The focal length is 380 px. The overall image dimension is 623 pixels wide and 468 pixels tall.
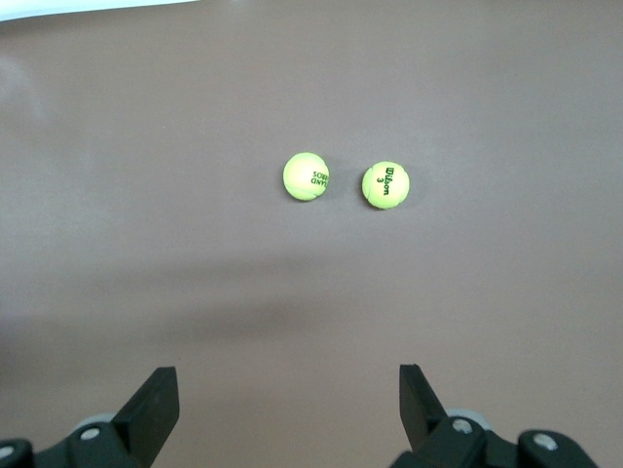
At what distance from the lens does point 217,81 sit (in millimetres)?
587

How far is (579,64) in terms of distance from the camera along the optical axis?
1.879 feet

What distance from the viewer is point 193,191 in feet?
1.95

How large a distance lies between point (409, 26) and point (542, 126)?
0.845ft

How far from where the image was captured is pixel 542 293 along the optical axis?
59.4 centimetres

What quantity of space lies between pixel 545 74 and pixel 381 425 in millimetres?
611

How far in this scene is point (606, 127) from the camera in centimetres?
57.7

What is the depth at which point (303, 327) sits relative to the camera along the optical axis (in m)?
0.60

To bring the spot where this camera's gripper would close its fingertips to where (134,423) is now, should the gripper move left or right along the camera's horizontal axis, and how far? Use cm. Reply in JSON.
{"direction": "left", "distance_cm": 4.4}

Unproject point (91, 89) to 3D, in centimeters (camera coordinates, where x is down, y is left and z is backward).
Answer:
(-23.2, 35.2, -59.1)

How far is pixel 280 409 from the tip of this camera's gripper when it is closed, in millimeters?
502

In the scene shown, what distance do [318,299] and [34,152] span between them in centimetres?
51.2

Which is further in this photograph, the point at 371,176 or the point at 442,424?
the point at 371,176

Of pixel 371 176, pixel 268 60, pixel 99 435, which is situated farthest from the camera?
pixel 268 60

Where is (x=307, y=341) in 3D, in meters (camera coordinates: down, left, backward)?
(0.170, 0.011, -0.605)

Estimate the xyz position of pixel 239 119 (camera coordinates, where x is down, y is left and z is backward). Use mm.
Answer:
(-182, 116, -589)

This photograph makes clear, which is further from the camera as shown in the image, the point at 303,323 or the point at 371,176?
the point at 303,323

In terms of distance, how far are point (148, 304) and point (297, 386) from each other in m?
0.28

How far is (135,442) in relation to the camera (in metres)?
0.12

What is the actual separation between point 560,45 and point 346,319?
53.6 centimetres

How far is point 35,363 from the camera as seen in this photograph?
0.61 m

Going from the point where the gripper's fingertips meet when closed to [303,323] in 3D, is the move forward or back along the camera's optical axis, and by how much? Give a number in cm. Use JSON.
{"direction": "forward", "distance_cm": 44.0}

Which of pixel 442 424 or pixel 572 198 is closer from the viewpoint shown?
pixel 442 424

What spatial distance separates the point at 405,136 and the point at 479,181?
13.5cm

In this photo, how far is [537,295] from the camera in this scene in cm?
59.4

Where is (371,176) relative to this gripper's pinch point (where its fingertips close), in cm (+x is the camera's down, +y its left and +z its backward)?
(-14.4, -9.4, -38.2)

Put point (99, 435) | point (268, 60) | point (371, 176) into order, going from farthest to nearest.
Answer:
point (268, 60) → point (371, 176) → point (99, 435)
